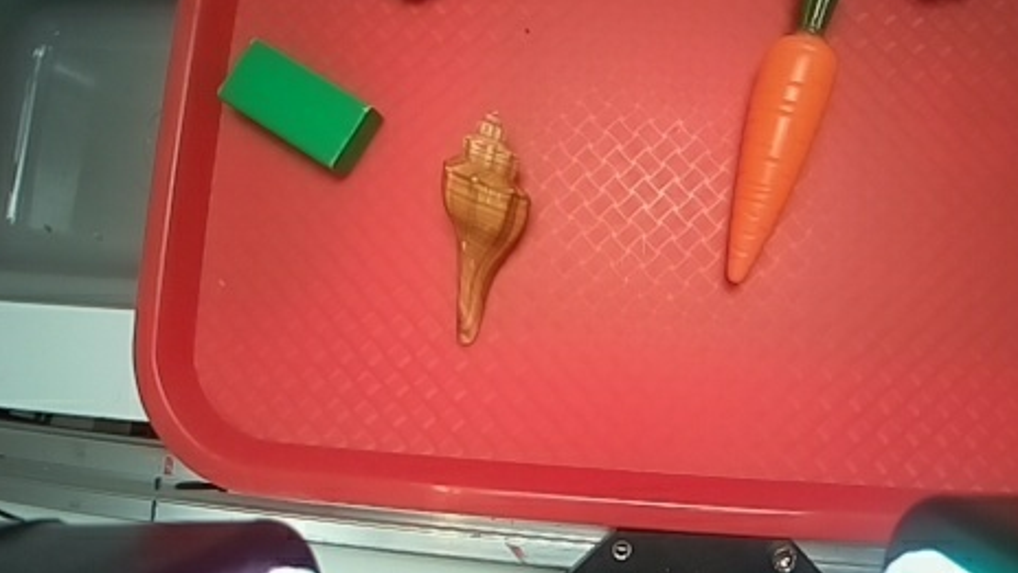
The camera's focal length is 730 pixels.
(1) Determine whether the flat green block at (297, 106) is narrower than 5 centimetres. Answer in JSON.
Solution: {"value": true}
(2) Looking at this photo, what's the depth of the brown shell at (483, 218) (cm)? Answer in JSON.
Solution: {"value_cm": 27.3}
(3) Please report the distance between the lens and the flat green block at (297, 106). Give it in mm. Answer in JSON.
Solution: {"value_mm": 286}
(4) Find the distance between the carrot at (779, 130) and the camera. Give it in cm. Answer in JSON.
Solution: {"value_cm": 27.6}
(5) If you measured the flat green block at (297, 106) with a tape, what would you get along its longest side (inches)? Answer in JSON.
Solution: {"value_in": 2.5}
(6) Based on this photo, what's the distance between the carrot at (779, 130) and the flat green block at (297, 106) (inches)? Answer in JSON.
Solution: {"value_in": 7.5}
